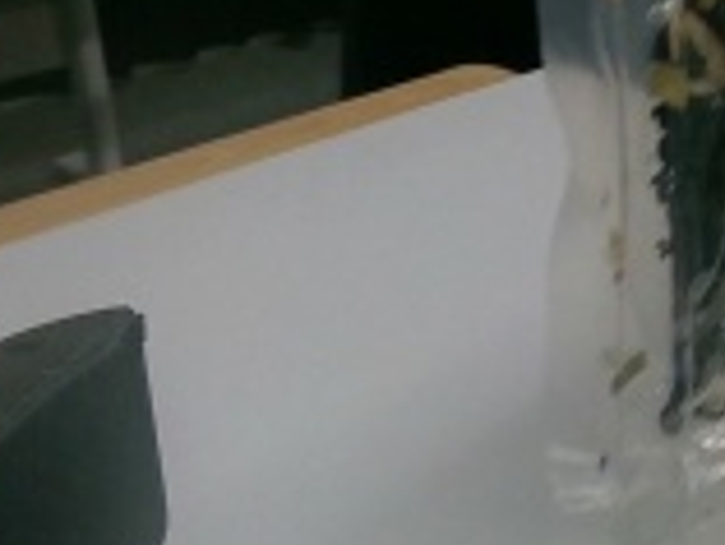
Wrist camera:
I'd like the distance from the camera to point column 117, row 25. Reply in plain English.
Estimated at 2.45 m.
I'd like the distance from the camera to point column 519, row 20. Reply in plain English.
Estimated at 1.49 m.
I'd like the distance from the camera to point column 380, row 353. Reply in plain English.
Estimated at 0.40 m.
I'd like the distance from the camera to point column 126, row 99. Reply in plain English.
Estimated at 2.44 m.
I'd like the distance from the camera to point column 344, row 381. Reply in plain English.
Estimated at 0.38 m.
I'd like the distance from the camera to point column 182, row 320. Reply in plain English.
Estimated at 0.42 m.
